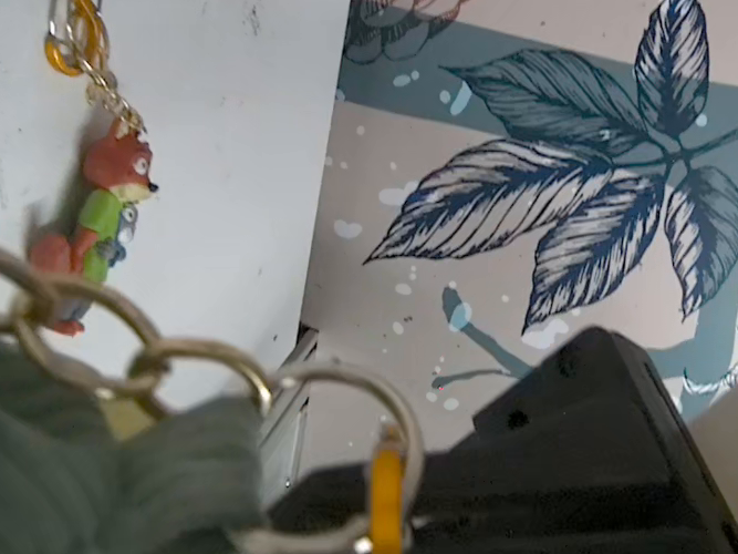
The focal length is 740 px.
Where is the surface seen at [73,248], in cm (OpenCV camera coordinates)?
(-10.6, -1.1, 28.3)

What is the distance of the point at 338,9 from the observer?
54.7 cm

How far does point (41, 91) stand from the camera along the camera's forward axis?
0.851 feet

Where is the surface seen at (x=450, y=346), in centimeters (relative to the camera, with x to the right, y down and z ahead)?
(8.3, 6.1, 73.3)

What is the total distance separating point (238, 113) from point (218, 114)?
0.084 feet

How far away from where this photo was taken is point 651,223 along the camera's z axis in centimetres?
64.4

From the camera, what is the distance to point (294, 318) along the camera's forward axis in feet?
2.164

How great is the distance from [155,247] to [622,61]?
1.405 ft

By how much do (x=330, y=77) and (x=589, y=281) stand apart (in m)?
0.296

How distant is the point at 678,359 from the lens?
67.6cm

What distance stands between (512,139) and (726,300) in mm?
236

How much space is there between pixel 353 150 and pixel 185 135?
33.9 cm

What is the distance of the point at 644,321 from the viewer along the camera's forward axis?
0.674 meters

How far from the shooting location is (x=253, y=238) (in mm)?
505

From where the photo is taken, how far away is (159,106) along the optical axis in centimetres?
33.7

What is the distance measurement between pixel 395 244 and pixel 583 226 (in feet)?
0.582

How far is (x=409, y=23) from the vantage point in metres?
0.646

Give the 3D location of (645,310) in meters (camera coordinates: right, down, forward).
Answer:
(0.257, 0.028, 0.670)
